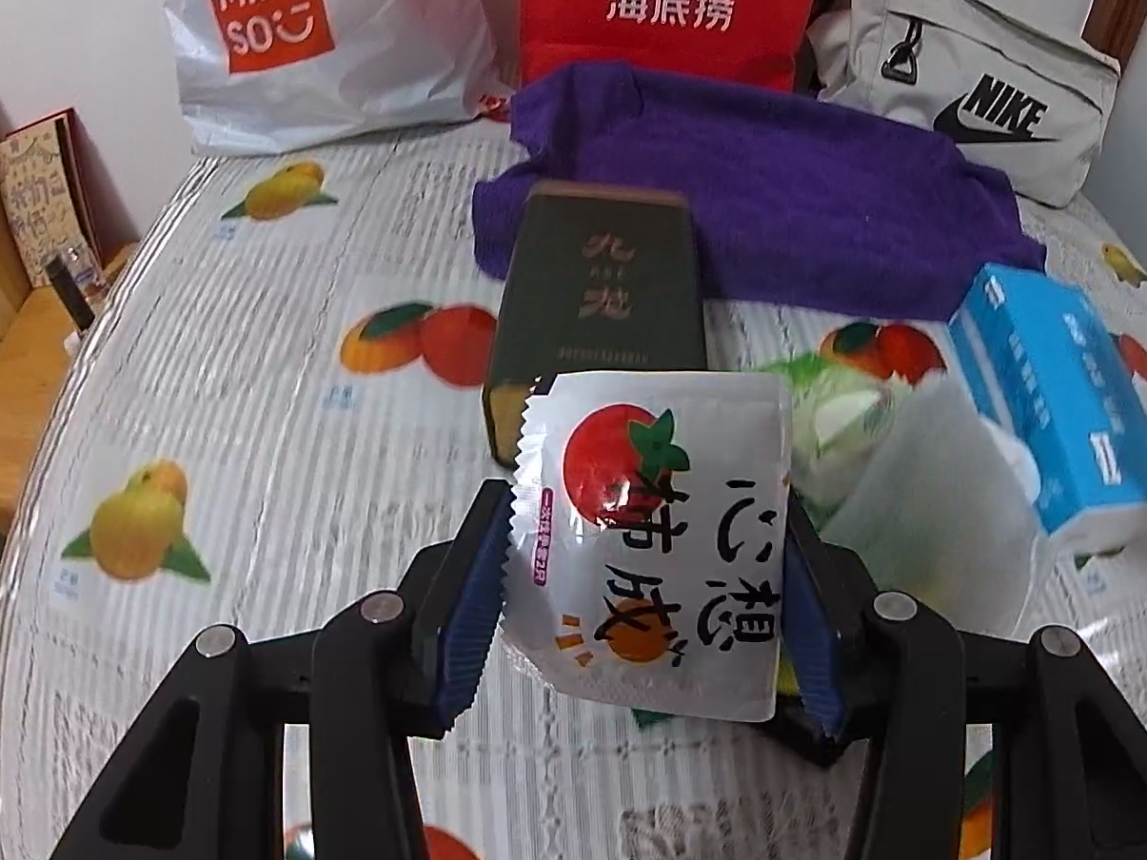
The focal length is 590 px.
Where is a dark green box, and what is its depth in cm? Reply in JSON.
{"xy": [600, 294], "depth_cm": 21.9}
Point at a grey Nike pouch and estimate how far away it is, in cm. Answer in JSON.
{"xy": [971, 104], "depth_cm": 42.2}
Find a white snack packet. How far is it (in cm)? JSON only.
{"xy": [662, 523], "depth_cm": 9.5}
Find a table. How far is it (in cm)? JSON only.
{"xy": [265, 407], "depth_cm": 23.5}
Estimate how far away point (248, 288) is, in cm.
28.0
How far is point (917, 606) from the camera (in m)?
0.072
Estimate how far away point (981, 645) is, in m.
0.068
